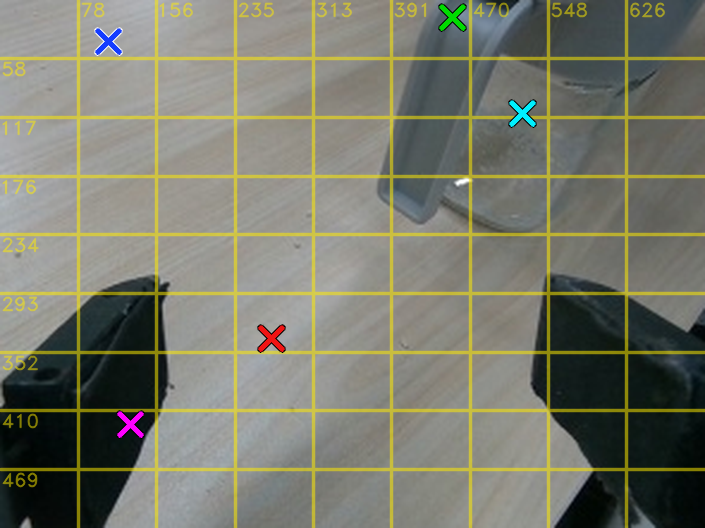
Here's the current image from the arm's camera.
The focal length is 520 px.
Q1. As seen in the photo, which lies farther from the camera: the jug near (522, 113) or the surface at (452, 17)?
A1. jug near (522, 113)

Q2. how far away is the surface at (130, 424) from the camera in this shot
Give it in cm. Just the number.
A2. 7.8

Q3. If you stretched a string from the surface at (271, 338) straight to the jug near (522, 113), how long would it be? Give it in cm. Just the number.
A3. 13.1

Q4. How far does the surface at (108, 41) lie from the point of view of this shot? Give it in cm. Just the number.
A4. 26.2

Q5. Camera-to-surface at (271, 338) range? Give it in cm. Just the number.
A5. 16.6

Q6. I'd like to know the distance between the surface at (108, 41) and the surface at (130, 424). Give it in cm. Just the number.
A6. 25.0

